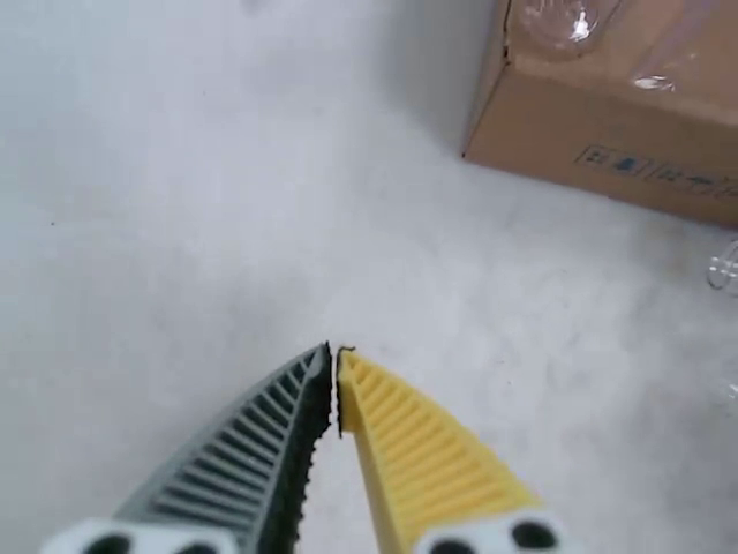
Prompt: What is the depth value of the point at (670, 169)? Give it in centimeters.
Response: 15.5 cm

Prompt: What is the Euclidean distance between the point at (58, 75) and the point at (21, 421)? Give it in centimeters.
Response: 11.4 cm

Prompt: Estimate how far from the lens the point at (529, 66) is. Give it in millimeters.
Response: 132 mm

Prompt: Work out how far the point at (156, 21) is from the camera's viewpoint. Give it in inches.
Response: 7.3 in

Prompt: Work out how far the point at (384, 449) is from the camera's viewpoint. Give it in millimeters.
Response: 100 mm

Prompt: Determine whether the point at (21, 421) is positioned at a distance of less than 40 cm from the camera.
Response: yep

